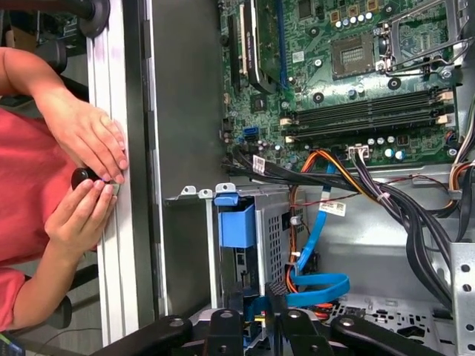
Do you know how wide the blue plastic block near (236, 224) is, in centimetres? That'd be about 2.7 cm.
